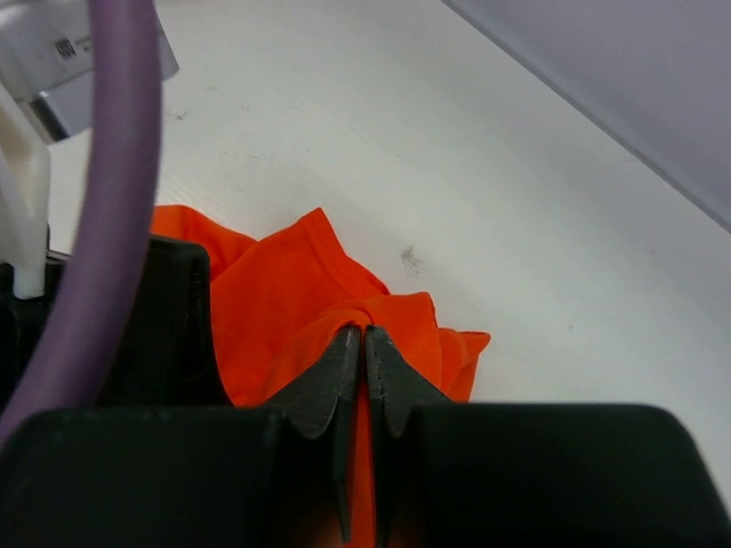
Q1. Estimate depth: the surface at (511, 295).
Options: 743 millimeters | 344 millimeters
A1. 344 millimeters

Q2. Depth reading at the surface at (49, 363)?
Options: 122 millimeters | 40 millimeters | 70 millimeters | 212 millimeters
A2. 70 millimeters

Q3. Of the surface at (216, 251) and the surface at (531, 178), which has the smaller depth?
Options: the surface at (531, 178) | the surface at (216, 251)
A3. the surface at (216, 251)

Q4. Quick one: depth of the surface at (378, 136)?
Options: 132 millimeters | 596 millimeters | 360 millimeters | 218 millimeters
A4. 360 millimeters

Q5. How far into the scene is the surface at (399, 136), counting from the camera?
Options: 52 millimeters | 367 millimeters | 100 millimeters | 191 millimeters
A5. 367 millimeters

